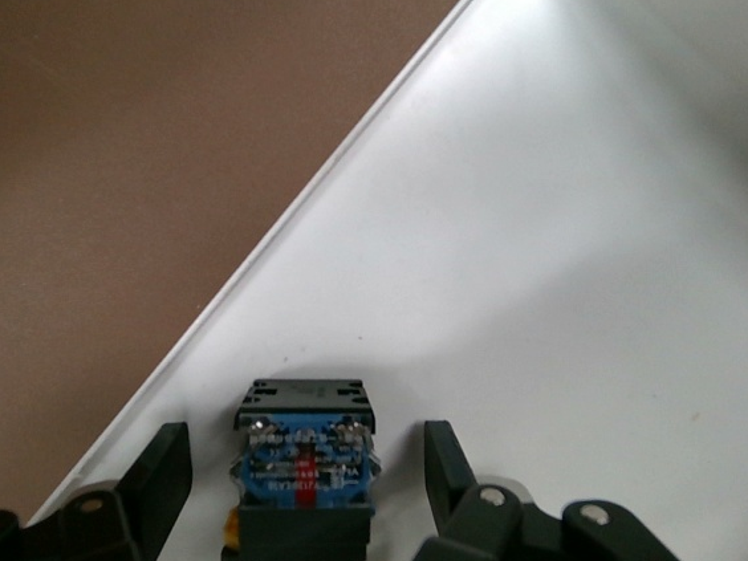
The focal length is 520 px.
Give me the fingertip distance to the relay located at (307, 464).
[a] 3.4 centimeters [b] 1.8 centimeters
[a] 3.4 centimeters
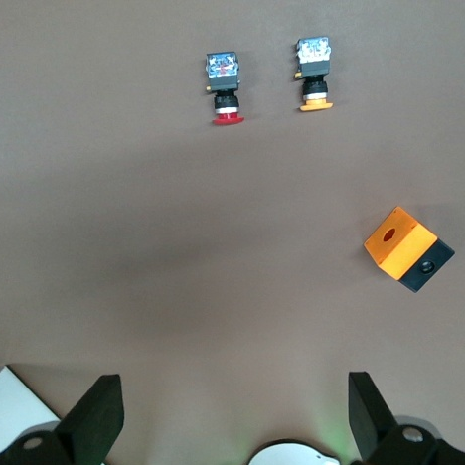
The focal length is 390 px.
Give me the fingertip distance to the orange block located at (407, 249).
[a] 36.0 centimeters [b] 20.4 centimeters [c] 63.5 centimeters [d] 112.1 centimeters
[a] 36.0 centimeters
